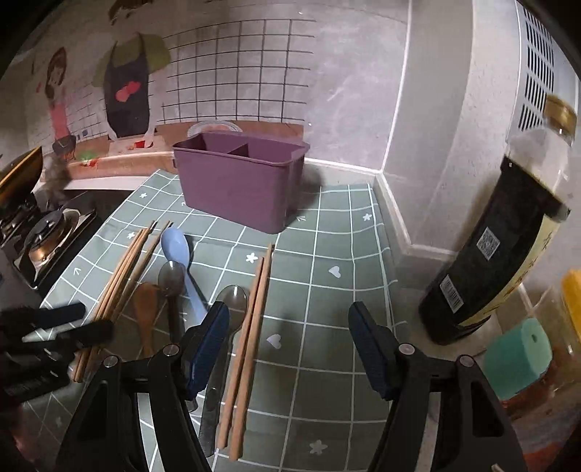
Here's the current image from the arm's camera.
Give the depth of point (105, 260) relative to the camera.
It's roughly 0.237 meters from the lens.
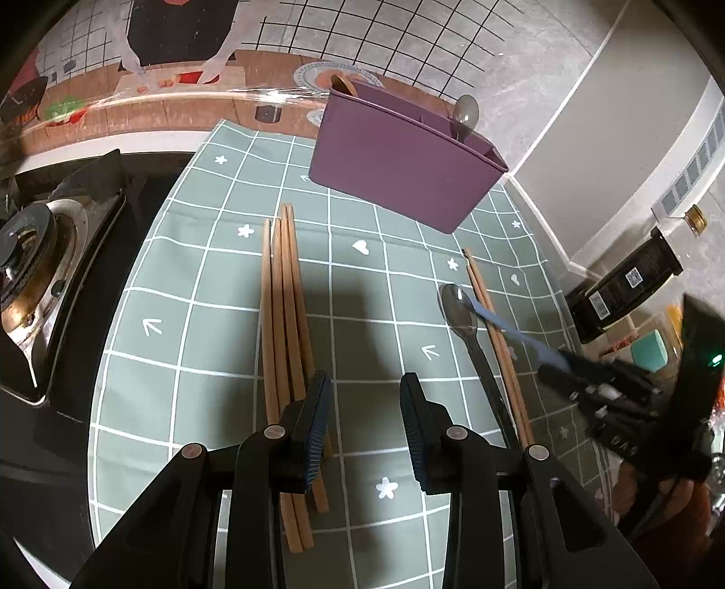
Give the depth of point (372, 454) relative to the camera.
It's roughly 0.151 meters from the lens.
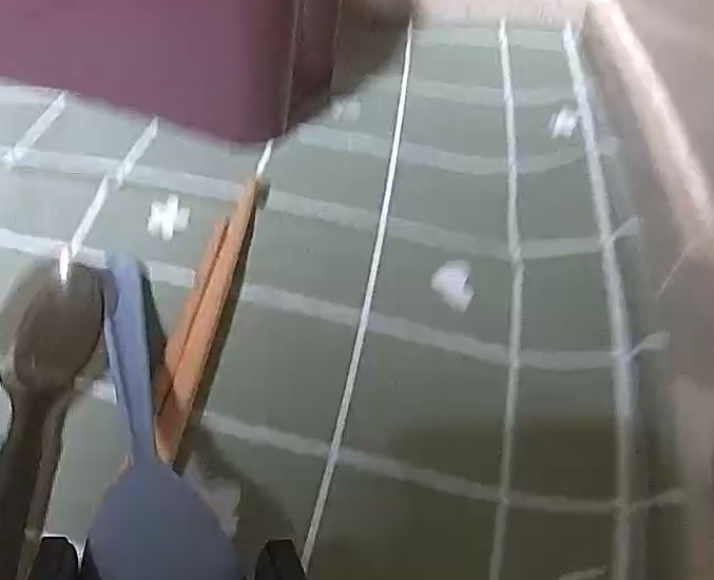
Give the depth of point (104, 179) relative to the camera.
It's roughly 0.227 meters from the lens.
